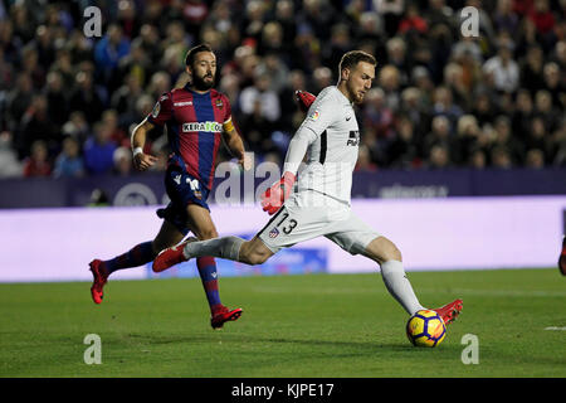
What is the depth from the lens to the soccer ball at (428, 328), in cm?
863.3
